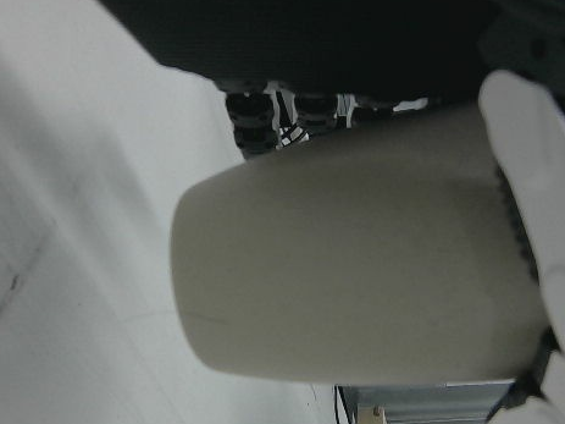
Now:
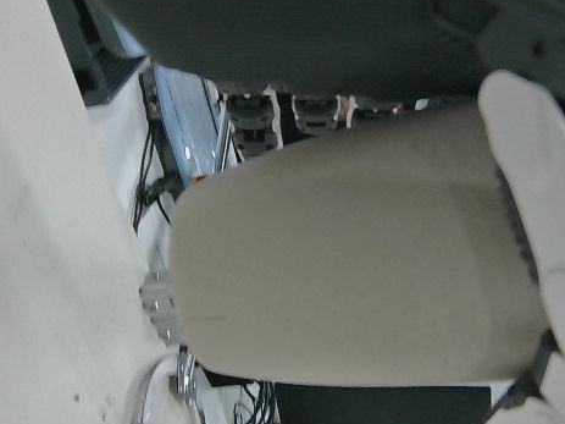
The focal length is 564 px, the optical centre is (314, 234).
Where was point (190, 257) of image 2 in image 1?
moved
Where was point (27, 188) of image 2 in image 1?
out of view
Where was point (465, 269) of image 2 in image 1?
moved
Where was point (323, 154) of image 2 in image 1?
moved
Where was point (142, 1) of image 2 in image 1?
on the gripper
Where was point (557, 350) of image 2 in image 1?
on the gripper
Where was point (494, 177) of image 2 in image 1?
moved
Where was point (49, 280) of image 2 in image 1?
out of view
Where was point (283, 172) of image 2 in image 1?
moved
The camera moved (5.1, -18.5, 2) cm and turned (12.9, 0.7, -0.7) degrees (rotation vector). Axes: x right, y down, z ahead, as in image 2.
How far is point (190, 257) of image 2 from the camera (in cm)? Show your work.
In image 1: it moved, so can't triangulate
Depth by eye ≈ 13.0 cm
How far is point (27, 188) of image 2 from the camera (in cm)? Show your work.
In image 1: out of view, so can't triangulate
Depth by eye ≈ 37.3 cm
